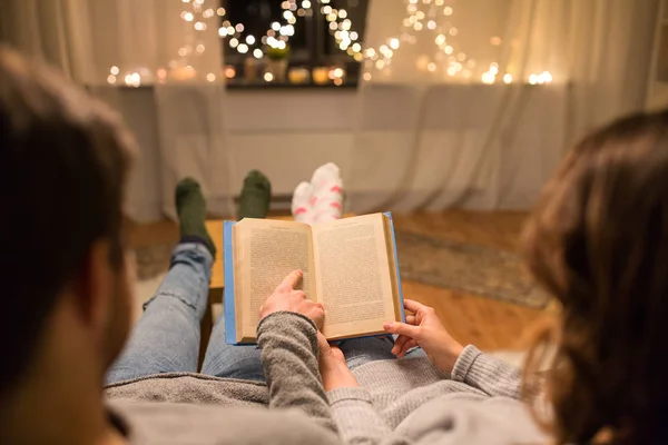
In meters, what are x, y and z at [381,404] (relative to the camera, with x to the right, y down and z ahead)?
(0.07, 0.27, 0.95)

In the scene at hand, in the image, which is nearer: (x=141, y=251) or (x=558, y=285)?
(x=558, y=285)

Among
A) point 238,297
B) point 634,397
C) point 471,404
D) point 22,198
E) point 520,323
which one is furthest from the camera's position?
point 520,323

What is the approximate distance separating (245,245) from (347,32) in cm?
214

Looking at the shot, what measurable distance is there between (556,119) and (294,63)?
1.23 m

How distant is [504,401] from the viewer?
83cm

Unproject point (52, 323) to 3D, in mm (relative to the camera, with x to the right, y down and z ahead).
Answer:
(-175, 63, 394)

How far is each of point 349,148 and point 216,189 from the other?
0.63 m

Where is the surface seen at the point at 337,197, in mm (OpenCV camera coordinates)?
(10, -62, 1566)

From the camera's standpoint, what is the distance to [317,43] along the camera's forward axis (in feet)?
9.82

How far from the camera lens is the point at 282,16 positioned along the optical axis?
2.99 metres

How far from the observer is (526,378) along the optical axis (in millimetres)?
582

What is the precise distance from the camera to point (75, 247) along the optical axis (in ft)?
1.28

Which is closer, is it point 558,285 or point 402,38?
point 558,285

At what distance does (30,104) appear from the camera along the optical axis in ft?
1.18

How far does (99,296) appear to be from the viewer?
1.42 feet

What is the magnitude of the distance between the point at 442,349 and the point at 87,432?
0.67m

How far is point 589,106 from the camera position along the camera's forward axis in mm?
2838

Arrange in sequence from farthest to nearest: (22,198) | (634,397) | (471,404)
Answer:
(471,404) → (634,397) → (22,198)

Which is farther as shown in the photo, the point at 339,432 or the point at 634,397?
the point at 339,432

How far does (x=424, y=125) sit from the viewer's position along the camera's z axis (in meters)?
2.85

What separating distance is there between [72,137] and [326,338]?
0.73m

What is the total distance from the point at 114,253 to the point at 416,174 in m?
2.55
